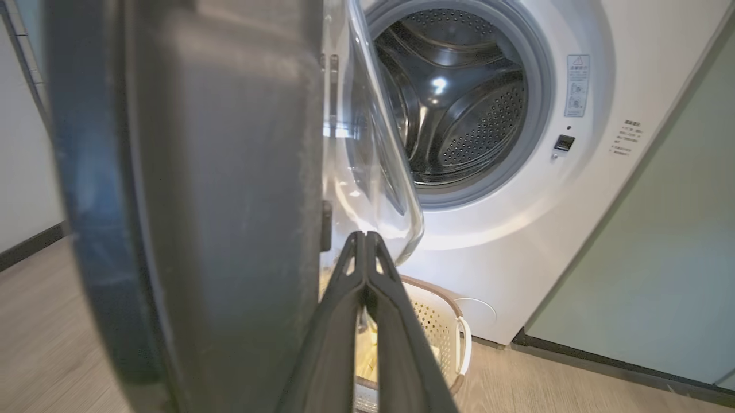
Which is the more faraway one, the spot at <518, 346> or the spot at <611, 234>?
The spot at <518, 346> is more distant.

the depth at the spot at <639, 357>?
54.5 centimeters, roughly.

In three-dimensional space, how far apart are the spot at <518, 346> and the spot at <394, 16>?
Somewhere around 73.5 centimeters.

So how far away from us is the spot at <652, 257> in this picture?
The camera is 43.4 centimeters from the spot at <652, 257>.

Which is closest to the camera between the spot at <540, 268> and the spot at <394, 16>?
Should be the spot at <394, 16>.

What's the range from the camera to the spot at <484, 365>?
Approximately 61.1 centimeters.

